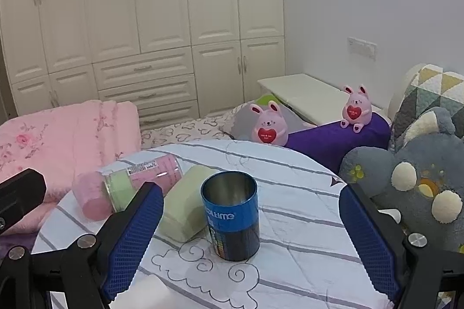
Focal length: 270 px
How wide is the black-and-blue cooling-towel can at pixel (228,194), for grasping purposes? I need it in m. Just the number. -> 0.059
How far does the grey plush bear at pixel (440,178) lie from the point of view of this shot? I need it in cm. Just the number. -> 60.8
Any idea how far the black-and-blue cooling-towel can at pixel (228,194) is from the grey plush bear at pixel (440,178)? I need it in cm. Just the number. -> 63.6
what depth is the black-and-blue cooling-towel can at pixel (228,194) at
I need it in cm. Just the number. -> 32.4
